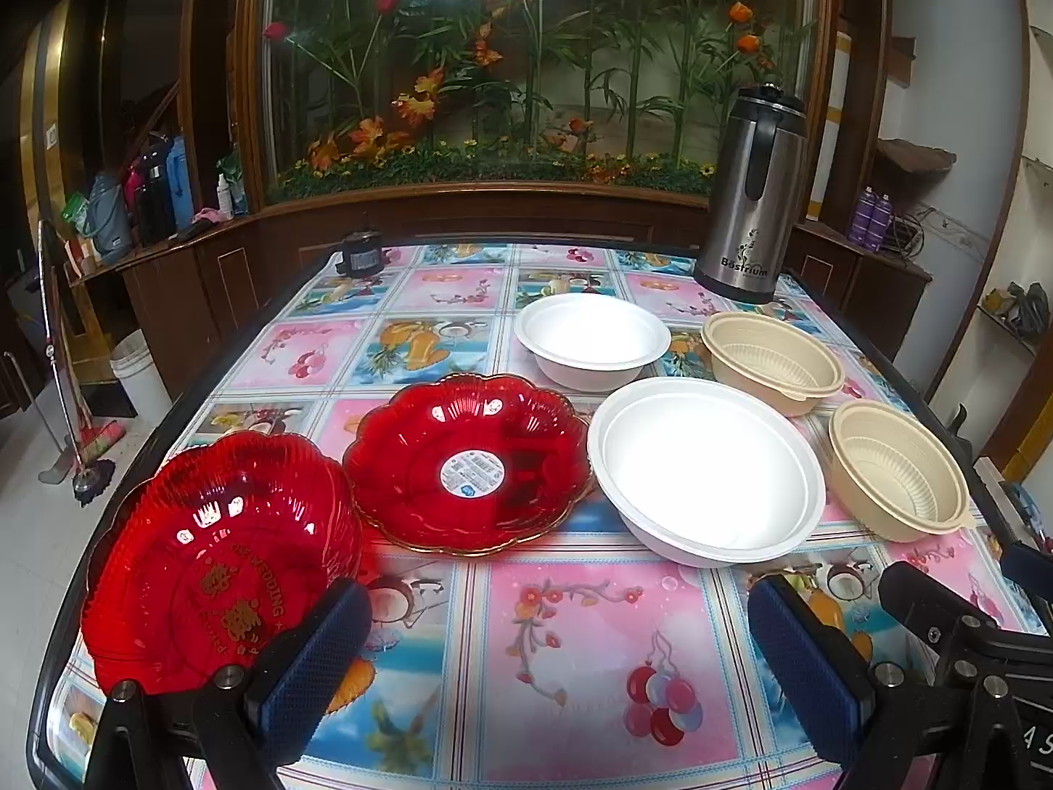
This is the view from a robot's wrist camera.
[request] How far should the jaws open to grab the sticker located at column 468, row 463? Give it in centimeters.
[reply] Roughly 4.5 cm.
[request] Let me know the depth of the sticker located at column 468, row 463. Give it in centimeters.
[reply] Roughly 30.8 cm.
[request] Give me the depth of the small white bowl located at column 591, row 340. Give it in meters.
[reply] Roughly 0.410 m.
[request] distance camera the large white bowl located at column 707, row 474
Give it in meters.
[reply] Roughly 0.315 m.
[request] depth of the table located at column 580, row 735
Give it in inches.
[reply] Roughly 7.1 in.
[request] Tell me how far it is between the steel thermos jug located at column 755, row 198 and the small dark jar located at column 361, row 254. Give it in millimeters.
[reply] Roughly 524 mm.
